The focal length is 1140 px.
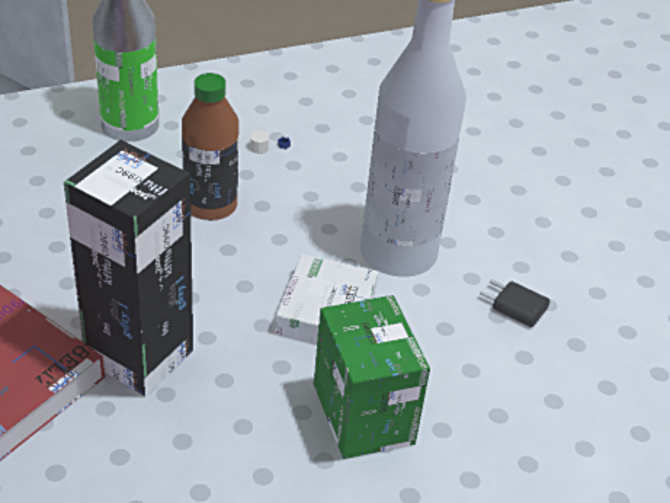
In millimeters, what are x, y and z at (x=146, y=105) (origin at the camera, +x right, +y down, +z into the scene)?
(-200, -155, 1202)

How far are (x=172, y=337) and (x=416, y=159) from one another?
0.861 ft

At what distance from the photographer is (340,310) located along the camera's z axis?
92.6 centimetres

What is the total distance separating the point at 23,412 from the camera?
909mm

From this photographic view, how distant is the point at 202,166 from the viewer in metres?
1.093

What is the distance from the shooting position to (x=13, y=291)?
1.047 meters

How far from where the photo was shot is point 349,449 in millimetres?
928

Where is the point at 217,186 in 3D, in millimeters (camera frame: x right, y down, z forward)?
(-115, -63, 1111)

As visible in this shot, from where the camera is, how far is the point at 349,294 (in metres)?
1.042

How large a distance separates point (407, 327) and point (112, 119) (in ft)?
1.513

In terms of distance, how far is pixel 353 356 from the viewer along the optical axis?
2.919ft

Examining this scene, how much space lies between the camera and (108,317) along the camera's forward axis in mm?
928

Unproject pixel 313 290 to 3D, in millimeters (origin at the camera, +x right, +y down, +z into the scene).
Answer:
(-20, 35, 1043)

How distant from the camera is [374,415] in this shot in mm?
906
